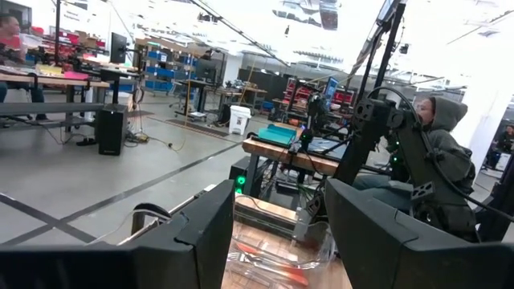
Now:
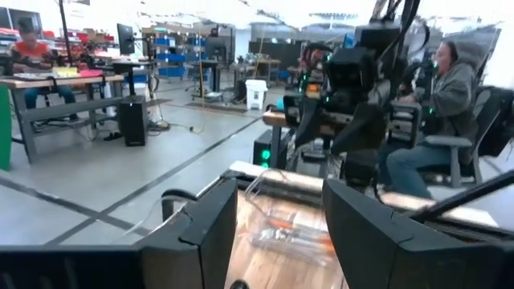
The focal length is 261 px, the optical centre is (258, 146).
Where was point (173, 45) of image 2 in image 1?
[164, 60]
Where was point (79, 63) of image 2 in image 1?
[65, 64]
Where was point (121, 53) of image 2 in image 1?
[111, 61]
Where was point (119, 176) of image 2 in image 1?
[86, 184]
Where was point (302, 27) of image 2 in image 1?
[291, 63]
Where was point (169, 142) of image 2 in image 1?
[145, 155]
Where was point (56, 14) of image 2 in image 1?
[49, 13]
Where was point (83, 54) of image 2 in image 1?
[71, 56]
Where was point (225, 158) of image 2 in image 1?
[199, 179]
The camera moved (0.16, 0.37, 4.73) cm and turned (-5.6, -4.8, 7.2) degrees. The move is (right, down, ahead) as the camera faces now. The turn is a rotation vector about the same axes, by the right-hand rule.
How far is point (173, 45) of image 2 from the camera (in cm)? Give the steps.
Same point in image 1: (164, 60)
Lens distortion: small
With the camera's turn undone = (164, 60) rotated by (5.6, 4.8, -7.2) degrees = (174, 45)
Parallax in x = 174 - 173 = 1 px, too small to triangulate
Estimated depth ≈ 567.2 cm
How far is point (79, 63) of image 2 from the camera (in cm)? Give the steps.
Same point in image 1: (65, 64)
Lens distortion: small
With the camera's turn undone = (65, 64) rotated by (5.6, 4.8, -7.2) degrees = (82, 64)
Parallax in x = 82 - 79 = 3 px, too small to triangulate
Estimated depth ≈ 353.6 cm
